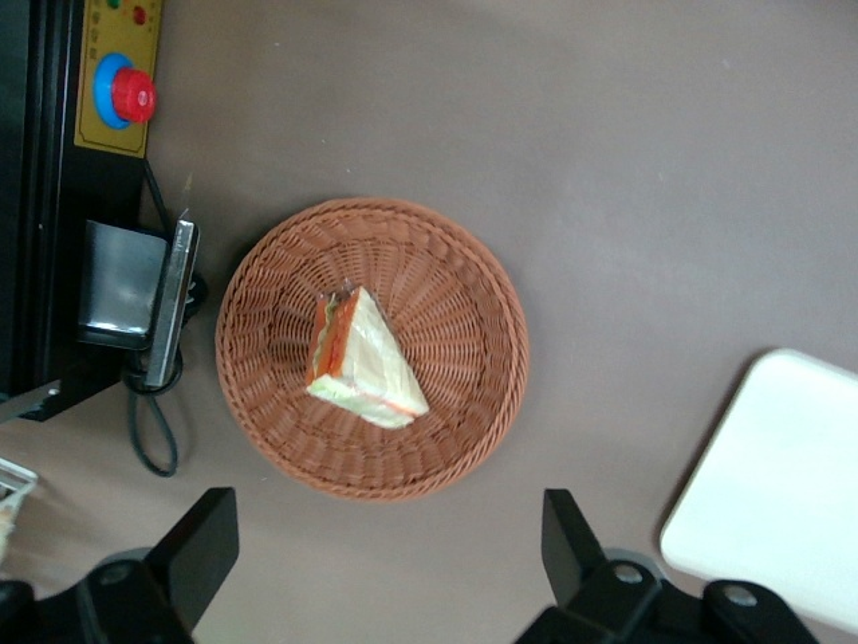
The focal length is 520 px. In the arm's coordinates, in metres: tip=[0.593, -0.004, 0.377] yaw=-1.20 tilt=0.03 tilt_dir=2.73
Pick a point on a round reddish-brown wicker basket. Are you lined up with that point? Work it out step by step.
Round reddish-brown wicker basket: pixel (445, 291)
Going straight down, the gripper lands at: (426, 314)
Error right in the picture ≈ 0.019 m
Error up in the picture ≈ 0.022 m
Picture right, in the arm's axes = (cos(yaw), sin(yaw)) = (cos(-1.20), sin(-1.20)) = (0.362, -0.932)
Picture up, in the arm's axes = (-sin(yaw), cos(yaw)) = (0.932, 0.362)
Move = error right × picture right + error up × picture up = 0.019 × (0.362, -0.932) + 0.022 × (0.932, 0.362) = (0.027, -0.010) m
Target = tip + move = (0.593, -0.004) + (0.027, -0.010) = (0.620, -0.014) m
Distance to move = √(0.027² + (-0.010)²) = 0.029 m
Lined up (within 0.02 m)? 0.029 ≥ 0.02, so no
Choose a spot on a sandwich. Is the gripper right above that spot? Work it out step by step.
Sandwich: pixel (358, 372)
Going straight down, the gripper lands at: (426, 314)
Error right in the picture ≈ -0.053 m
Error up in the picture ≈ -0.031 m
Picture right, in the arm's axes = (cos(yaw), sin(yaw)) = (cos(-1.20), sin(-1.20)) = (0.362, -0.932)
Picture up, in the arm's axes = (-sin(yaw), cos(yaw)) = (0.932, 0.362)
Move = error right × picture right + error up × picture up = -0.053 × (0.362, -0.932) + (-0.031) × (0.932, 0.362) = (-0.048, 0.038) m
Target = tip + move = (0.593, -0.004) + (-0.048, 0.038) = (0.545, 0.034) m
Distance to move = √((-0.048)² + 0.038²) = 0.061 m
Lined up (within 0.02 m)? 0.061 ≥ 0.02, so no
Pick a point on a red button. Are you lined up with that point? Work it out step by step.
Red button: pixel (132, 93)
Going straight down, the gripper lands at: (426, 314)
Error right in the picture ≈ -0.234 m
Error up in the picture ≈ 0.194 m
Picture right, in the arm's axes = (cos(yaw), sin(yaw)) = (cos(-1.20), sin(-1.20)) = (0.362, -0.932)
Picture up, in the arm's axes = (-sin(yaw), cos(yaw)) = (0.932, 0.362)
Move = error right × picture right + error up × picture up = -0.234 × (0.362, -0.932) + 0.194 × (0.932, 0.362) = (0.096, 0.288) m
Target = tip + move = (0.593, -0.004) + (0.096, 0.288) = (0.689, 0.284) m
Distance to move = √(0.096² + 0.288²) = 0.304 m
Lined up (within 0.02 m)? 0.304 ≥ 0.02, so no
